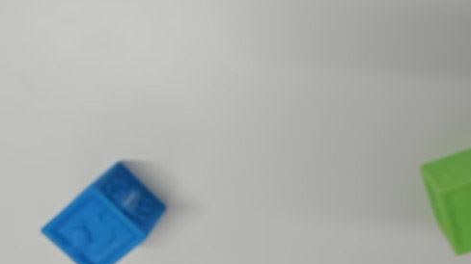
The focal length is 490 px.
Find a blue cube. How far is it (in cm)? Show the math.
Pixel: (117, 212)
Endpoints: (80, 193), (131, 249)
Size in the image = √((131 - 80)² + (249 - 193)²) = 76 px
Actual size ≈ 5.3 cm
Distance = focal length × actual size / size in the image = 490 × 5.3 / 76 = 34.2 cm
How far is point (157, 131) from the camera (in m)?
0.380
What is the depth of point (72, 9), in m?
0.351
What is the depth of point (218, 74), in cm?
36.5
